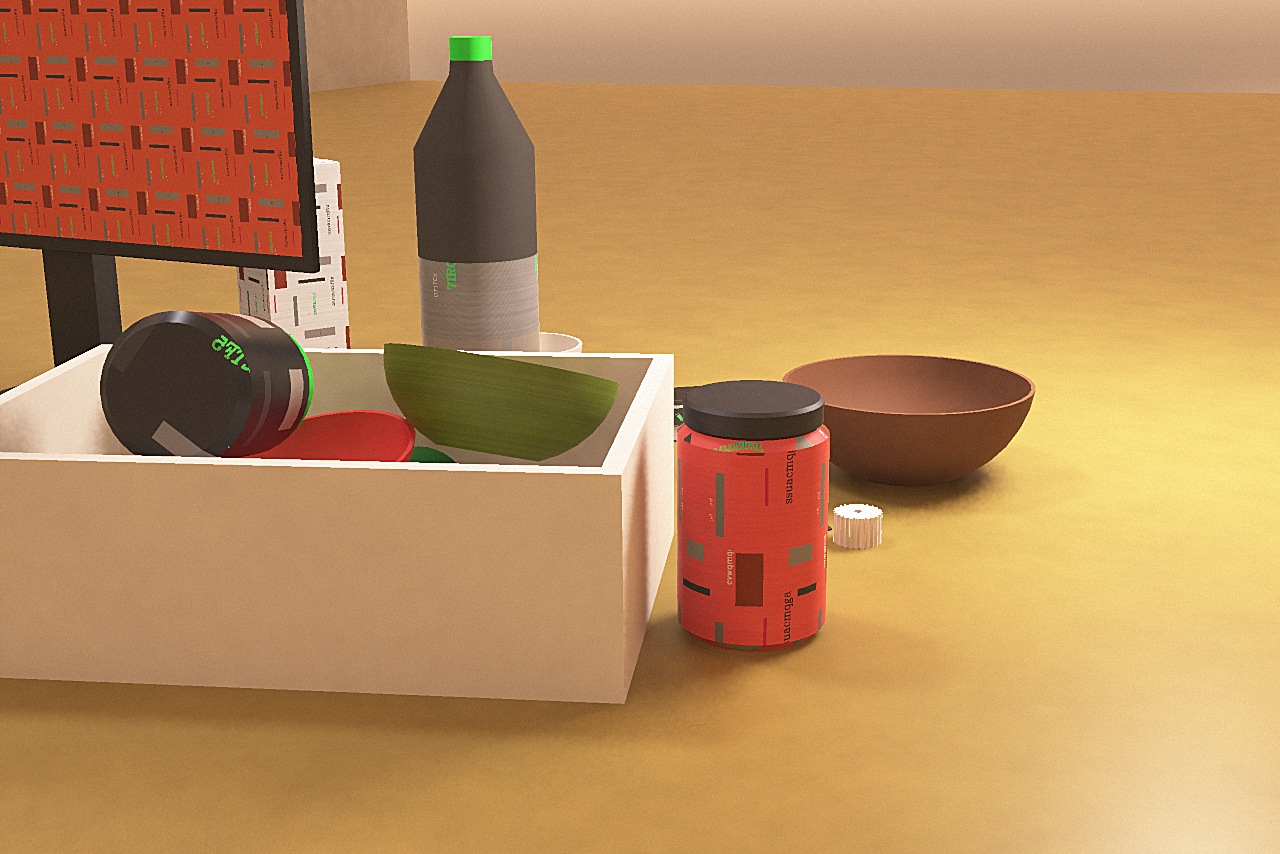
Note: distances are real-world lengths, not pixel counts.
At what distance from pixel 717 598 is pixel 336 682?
203 mm

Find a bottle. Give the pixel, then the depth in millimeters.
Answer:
(476,213), 1147 millimeters

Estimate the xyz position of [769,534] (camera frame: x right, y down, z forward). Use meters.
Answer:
(0.068, 0.056, 0.847)

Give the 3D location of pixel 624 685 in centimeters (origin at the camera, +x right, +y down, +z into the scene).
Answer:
(-0.8, 12.9, 80.8)

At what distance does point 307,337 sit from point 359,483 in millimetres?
581

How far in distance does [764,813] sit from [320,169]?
2.604ft

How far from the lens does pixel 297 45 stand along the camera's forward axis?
3.774ft

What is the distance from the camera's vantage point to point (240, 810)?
27.88 inches

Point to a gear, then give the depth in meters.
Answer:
(857, 526), 1.021 meters

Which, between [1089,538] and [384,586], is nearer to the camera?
[384,586]

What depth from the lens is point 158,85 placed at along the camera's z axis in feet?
3.989

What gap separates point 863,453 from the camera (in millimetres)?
1115

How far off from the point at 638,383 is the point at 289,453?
0.220m

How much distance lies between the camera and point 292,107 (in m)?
1.165

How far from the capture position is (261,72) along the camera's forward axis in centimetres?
117.0

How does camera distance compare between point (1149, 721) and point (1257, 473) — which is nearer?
point (1149, 721)

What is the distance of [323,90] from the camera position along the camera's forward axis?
5439 millimetres

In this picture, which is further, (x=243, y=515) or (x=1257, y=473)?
(x=1257, y=473)

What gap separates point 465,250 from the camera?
1154 mm
